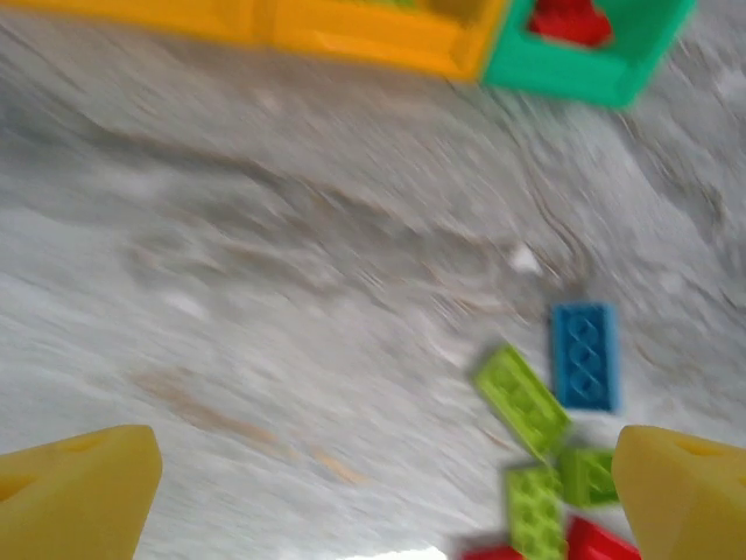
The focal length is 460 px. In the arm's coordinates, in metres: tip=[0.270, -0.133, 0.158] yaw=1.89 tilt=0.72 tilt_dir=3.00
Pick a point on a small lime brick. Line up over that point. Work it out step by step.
Small lime brick: at (586, 478)
Where the gripper would land: (278, 402)
Error right in the image ~ 0.174 m
Error up in the image ~ -0.046 m
Image right, in the arm's axes = (cos(yaw), sin(yaw)) = (cos(1.89), sin(1.89)) = (-0.314, 0.949)
Image up, in the arm's axes = (-sin(yaw), cos(yaw)) = (-0.949, -0.314)
Move = error right * image right + error up * image up = 0.174 * (-0.314, 0.949) + (-0.046) * (-0.949, -0.314) = (-0.011, 0.180) m
Target = tip + move = (0.270, -0.133) + (-0.011, 0.180) = (0.259, 0.047) m
Length of the move = sqrt((-0.011)**2 + 0.180**2) = 0.180 m
Already lined up (within 0.02 m)? 0.180 >= 0.02, so no
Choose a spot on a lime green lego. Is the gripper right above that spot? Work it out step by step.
Lime green lego: at (508, 384)
Where the gripper would land: (278, 402)
Error right in the image ~ 0.130 m
Error up in the image ~ 0.008 m
Image right, in the arm's axes = (cos(yaw), sin(yaw)) = (cos(1.89), sin(1.89)) = (-0.314, 0.949)
Image up, in the arm's axes = (-sin(yaw), cos(yaw)) = (-0.949, -0.314)
Move = error right * image right + error up * image up = 0.130 * (-0.314, 0.949) + 0.008 * (-0.949, -0.314) = (-0.048, 0.121) m
Target = tip + move = (0.270, -0.133) + (-0.048, 0.121) = (0.222, -0.012) m
Length of the move = sqrt((-0.048)**2 + 0.121**2) = 0.130 m
Lined up (within 0.02 m)? 0.130 >= 0.02, so no
